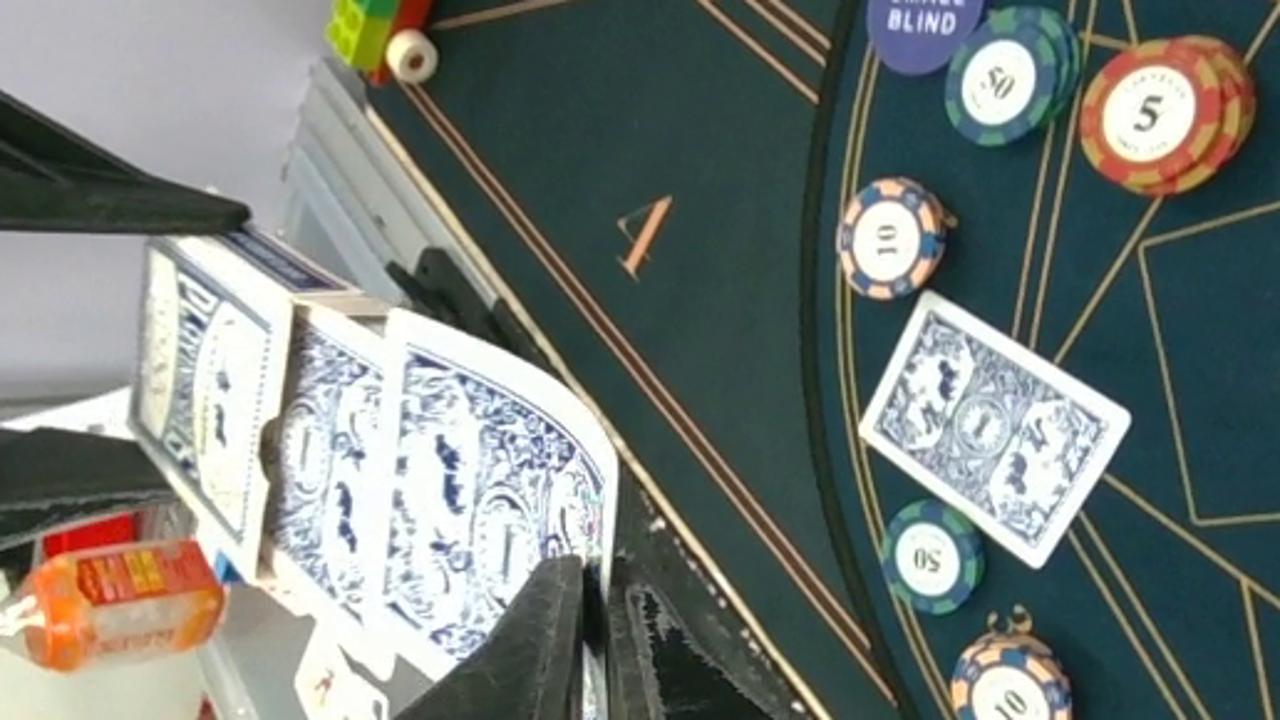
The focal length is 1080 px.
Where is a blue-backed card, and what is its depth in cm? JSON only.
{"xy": [983, 418], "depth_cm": 38.3}
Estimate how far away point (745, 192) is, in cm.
46.1
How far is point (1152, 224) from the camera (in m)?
0.332
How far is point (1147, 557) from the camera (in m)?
0.343
